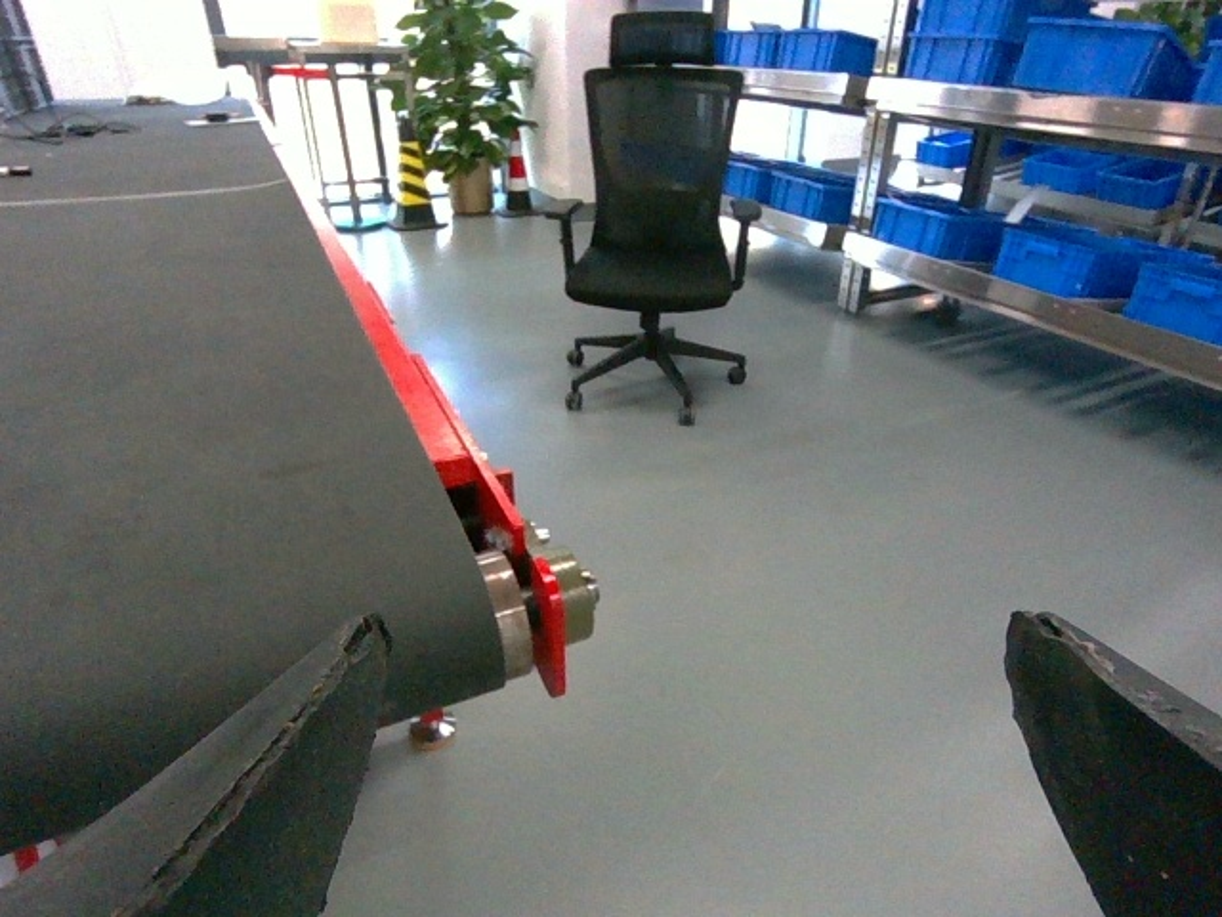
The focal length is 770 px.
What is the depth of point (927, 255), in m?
2.700
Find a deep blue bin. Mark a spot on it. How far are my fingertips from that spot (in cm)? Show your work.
Where the fingertips would meet: at (690, 648), depth ≈ 10.1 cm
Deep blue bin: at (1177, 297), depth ≈ 208.3 cm
Ahead = object depth - fingertip depth = 208.3 - 10.1 = 198.2 cm
Right of the fingertips ≈ 150.8 cm
Down from the fingertips ≈ -50.9 cm
Total distance = sqrt(ahead^2 + right^2 + down^2) = sqrt(198.2^2 + 150.8^2 + (-50.9)^2) = 254.2 cm
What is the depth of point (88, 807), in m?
0.384
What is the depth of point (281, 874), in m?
0.075
